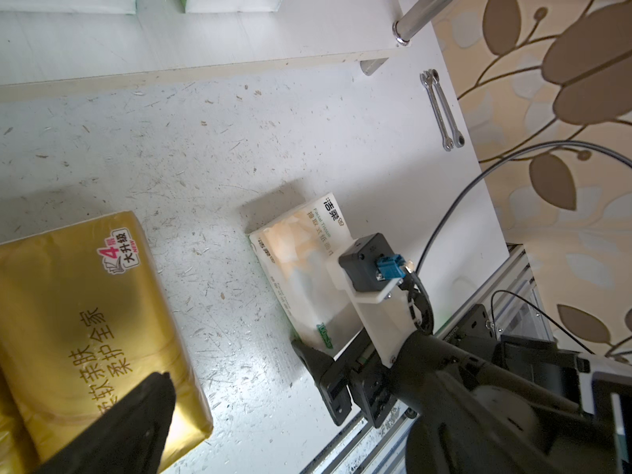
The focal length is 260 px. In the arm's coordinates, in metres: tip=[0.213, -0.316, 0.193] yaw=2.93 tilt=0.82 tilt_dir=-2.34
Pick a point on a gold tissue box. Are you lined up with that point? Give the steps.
Gold tissue box: pixel (67, 297)
Where the gripper would land if lowered vertically: (204, 329)
Offset right in the picture ≈ -0.089 m
Offset up in the picture ≈ 0.030 m
Picture right, in the arm's axes = (cos(yaw), sin(yaw)) = (cos(2.93), sin(2.93)) = (-0.978, 0.210)
Picture up, in the arm's axes = (-sin(yaw), cos(yaw)) = (-0.210, -0.978)
Move = offset right × picture right + offset up × picture up = -0.089 × (-0.978, 0.210) + 0.030 × (-0.210, -0.978) = (0.081, -0.048) m
New position = tip + move = (0.213, -0.316) + (0.081, -0.048) = (0.294, -0.364) m
Distance to move = √(0.081² + (-0.048)²) = 0.094 m
Lined up (within 0.02 m)? 0.094 ≥ 0.02, so no
